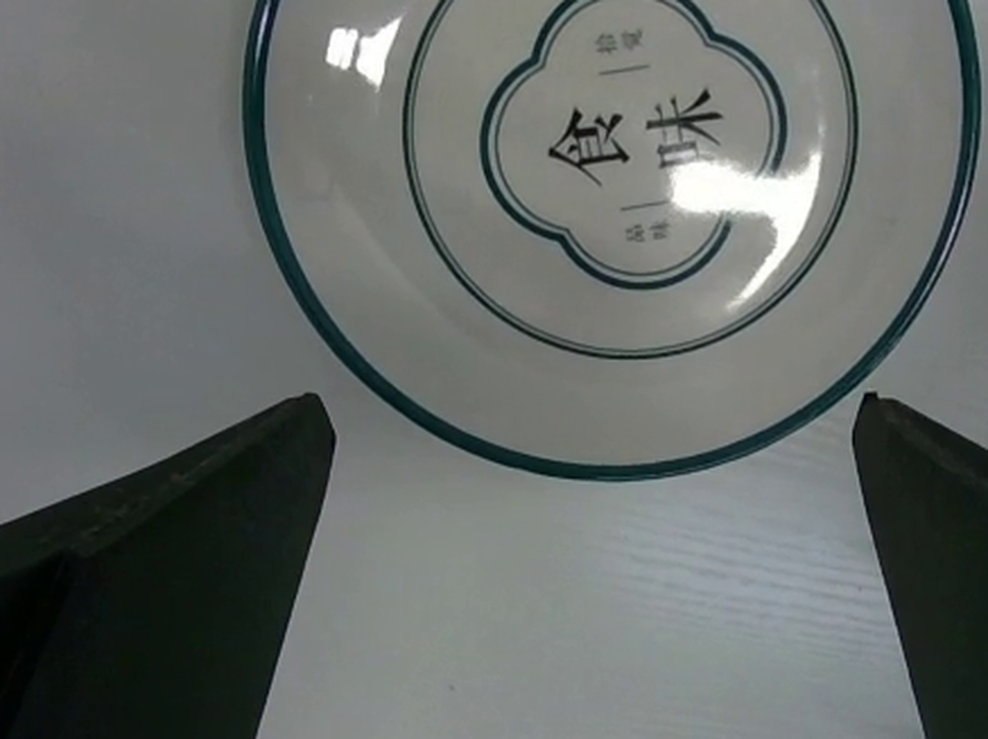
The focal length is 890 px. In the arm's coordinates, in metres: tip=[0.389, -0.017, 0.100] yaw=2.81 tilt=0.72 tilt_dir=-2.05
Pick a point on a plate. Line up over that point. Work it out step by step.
Plate: pixel (611, 100)
Going straight down, the gripper lands at: (559, 324)
Gap right in the picture ≈ 0.014 m
Gap up in the picture ≈ 0.058 m
Picture right, in the arm's axes = (cos(yaw), sin(yaw)) = (cos(2.81), sin(2.81)) = (-0.946, 0.326)
Picture up, in the arm's axes = (-sin(yaw), cos(yaw)) = (-0.326, -0.946)
Move = gap right * picture right + gap up * picture up = 0.014 * (-0.946, 0.326) + 0.058 * (-0.326, -0.946) = (-0.032, -0.050) m
Target = tip + move = (0.389, -0.017) + (-0.032, -0.050) = (0.357, -0.067) m
Length of the move = sqrt((-0.032)^2 + (-0.050)^2) = 0.059 m
Lined up before moving (within 0.02 m)? 0.059 >= 0.02, so no
